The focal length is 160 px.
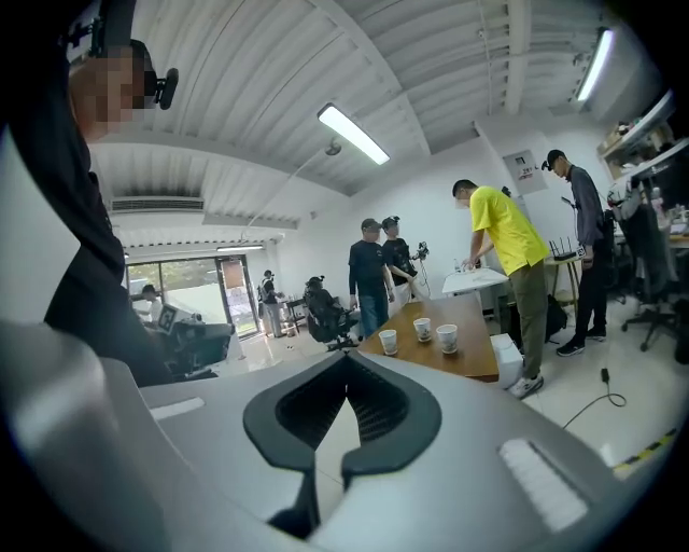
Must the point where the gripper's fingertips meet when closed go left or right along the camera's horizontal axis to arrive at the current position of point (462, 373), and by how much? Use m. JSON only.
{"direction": "right", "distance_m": 0.344}

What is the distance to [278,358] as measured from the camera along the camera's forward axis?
2539 mm

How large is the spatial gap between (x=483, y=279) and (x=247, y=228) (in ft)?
13.45

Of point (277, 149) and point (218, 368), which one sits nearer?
point (277, 149)

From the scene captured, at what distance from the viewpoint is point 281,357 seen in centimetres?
257.6

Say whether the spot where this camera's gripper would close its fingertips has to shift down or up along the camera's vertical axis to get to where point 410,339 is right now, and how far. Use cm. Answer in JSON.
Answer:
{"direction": "down", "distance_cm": 26.7}

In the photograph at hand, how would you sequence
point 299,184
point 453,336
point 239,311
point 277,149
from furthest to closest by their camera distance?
point 239,311 > point 299,184 > point 277,149 > point 453,336

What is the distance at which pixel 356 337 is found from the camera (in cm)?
243.4

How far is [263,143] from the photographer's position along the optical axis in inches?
59.39

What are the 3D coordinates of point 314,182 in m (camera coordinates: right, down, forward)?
(-0.505, -1.413, 2.353)

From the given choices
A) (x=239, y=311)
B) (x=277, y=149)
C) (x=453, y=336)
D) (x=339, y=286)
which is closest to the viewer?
(x=453, y=336)

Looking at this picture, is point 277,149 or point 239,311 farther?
point 239,311

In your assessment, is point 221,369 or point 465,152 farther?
point 221,369

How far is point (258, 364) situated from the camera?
2.35 metres

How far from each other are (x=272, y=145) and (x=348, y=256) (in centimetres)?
227.7

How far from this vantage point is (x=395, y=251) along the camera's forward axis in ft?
6.34

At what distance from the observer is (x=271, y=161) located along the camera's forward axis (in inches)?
69.68

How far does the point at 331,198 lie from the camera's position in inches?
131.10

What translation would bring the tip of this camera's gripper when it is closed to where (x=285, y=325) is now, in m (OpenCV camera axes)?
(-1.747, 1.476, 4.269)

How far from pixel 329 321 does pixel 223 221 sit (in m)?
2.86

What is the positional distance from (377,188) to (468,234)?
5.650ft

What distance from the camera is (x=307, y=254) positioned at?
13.161ft

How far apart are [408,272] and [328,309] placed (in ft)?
3.73

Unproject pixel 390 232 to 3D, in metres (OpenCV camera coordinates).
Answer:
(0.532, -0.485, 1.916)

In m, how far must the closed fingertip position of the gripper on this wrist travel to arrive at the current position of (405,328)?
0.86

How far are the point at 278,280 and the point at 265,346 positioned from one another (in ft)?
7.08

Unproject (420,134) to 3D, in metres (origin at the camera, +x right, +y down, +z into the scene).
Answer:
(0.972, -1.820, 1.647)
